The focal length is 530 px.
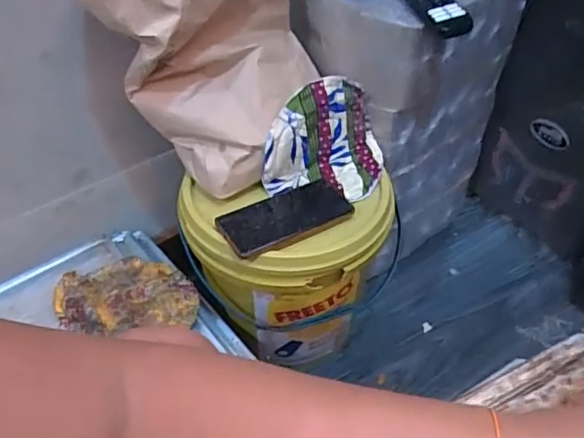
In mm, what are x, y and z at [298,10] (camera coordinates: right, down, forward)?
(10, -313, 796)

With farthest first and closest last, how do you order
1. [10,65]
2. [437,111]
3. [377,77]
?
1. [437,111]
2. [377,77]
3. [10,65]

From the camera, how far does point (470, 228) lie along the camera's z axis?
1.063m

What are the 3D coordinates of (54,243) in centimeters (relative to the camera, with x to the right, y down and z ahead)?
(-34.7, 3.6, 76.6)

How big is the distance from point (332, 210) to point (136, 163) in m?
0.318

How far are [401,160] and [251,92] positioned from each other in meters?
0.277

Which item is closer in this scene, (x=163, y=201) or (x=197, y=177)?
(x=197, y=177)

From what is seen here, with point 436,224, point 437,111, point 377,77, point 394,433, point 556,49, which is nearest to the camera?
point 394,433

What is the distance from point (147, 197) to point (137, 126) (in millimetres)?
131

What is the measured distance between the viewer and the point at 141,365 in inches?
10.92

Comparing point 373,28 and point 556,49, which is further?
point 556,49

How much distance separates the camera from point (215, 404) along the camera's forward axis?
0.914 feet

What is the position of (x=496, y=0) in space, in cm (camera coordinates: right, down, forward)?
(26.9, -28.8, 70.2)

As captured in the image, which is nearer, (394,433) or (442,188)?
(394,433)

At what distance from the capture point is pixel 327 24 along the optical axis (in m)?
0.694

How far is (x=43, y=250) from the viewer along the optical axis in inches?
29.77

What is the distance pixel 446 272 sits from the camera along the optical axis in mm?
997

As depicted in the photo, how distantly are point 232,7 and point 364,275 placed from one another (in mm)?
512

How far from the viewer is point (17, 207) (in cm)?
69.5

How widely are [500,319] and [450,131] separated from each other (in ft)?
1.095

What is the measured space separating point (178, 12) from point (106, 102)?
21.4 centimetres

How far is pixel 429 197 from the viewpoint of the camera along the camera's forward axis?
0.939 m

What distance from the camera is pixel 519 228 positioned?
3.385ft
